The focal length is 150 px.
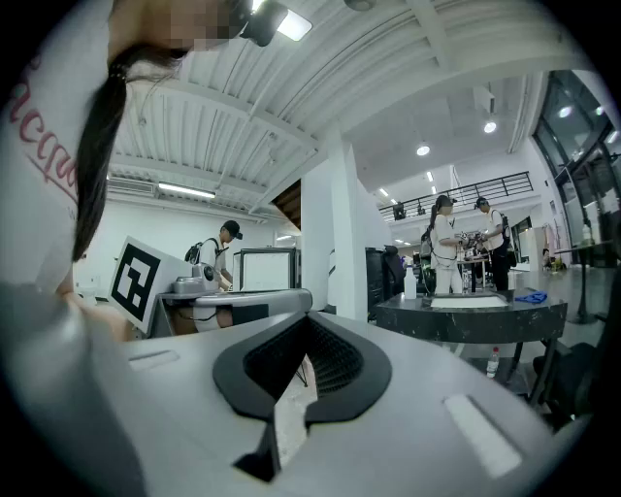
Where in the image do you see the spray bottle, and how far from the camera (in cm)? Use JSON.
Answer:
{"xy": [411, 282], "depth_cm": 81.3}

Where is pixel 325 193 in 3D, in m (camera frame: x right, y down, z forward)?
(0.241, -0.861, 2.339)

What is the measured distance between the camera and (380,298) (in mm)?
1724

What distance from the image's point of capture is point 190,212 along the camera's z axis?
3296 mm

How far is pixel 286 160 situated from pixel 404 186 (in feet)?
22.523

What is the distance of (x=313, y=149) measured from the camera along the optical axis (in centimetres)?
173.5

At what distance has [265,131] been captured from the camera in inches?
62.75

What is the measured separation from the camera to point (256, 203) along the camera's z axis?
3.222 meters

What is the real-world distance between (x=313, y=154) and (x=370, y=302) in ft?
6.555

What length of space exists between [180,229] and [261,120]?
139.86 inches

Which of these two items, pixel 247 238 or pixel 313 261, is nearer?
pixel 313 261

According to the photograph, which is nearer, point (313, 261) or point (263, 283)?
point (263, 283)

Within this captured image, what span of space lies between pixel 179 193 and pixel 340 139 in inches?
154.04

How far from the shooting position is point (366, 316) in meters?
1.247

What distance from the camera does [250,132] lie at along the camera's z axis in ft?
5.167

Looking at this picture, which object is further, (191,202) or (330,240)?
(191,202)

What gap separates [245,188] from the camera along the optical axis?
8.893 ft

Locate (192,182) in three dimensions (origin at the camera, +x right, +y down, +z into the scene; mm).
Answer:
(-2523, -1358, 2480)
